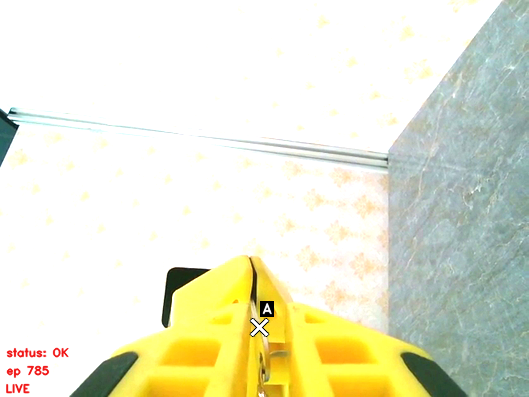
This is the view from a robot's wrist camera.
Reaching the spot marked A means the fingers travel 0.3 centimetres to the left, 1.0 centimetres down and 0.5 centimetres forward.
